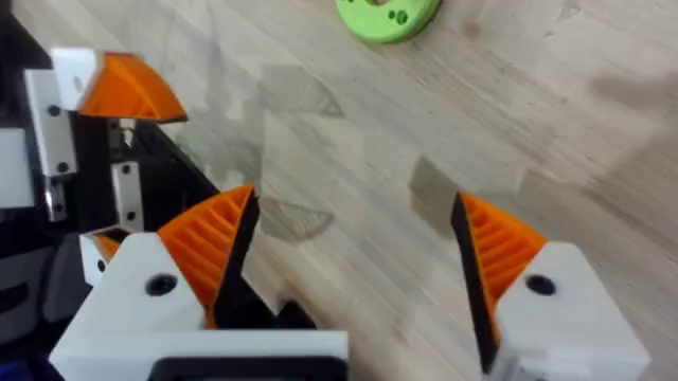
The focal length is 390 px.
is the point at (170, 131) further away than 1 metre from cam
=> No
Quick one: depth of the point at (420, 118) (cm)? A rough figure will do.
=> 32
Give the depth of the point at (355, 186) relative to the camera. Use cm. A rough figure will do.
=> 37
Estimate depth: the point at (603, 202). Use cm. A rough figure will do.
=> 26
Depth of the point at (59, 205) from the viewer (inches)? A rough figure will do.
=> 11
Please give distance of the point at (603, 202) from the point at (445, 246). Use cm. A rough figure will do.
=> 12
